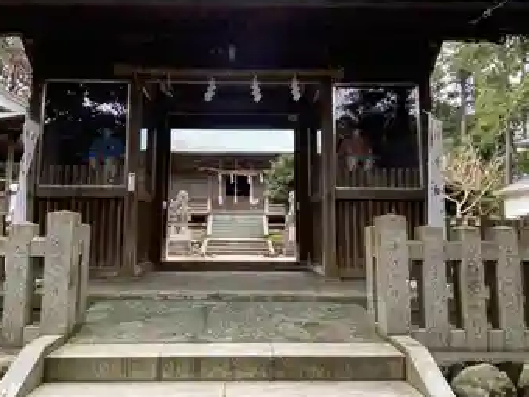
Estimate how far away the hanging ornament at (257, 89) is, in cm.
603.5
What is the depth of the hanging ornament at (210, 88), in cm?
608.2
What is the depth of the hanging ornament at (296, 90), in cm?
595.7
